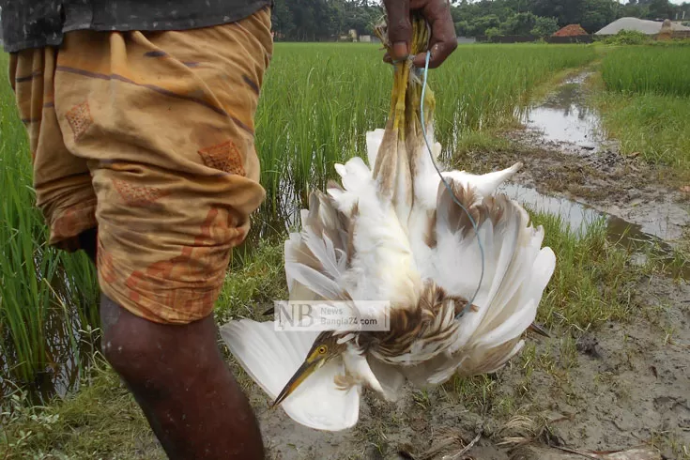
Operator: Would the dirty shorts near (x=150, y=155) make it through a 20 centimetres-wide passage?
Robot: No.
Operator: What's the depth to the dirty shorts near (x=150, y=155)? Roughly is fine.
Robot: Somewhere near 88 centimetres.
